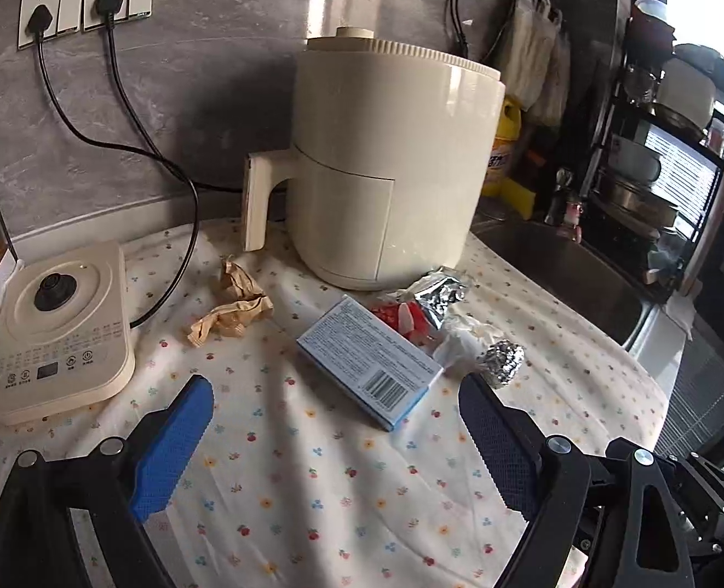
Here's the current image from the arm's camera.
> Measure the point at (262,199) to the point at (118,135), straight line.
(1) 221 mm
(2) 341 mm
(1) 221 mm
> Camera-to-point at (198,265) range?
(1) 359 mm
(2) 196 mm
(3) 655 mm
(1) 359 mm
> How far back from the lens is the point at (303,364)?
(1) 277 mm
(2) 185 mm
(1) 277 mm
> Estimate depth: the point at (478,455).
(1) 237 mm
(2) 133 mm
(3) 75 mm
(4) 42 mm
(1) 237 mm
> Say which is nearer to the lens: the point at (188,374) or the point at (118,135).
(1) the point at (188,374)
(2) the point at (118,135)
(1) the point at (188,374)
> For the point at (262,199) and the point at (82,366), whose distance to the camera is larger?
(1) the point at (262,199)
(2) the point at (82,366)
(1) the point at (262,199)
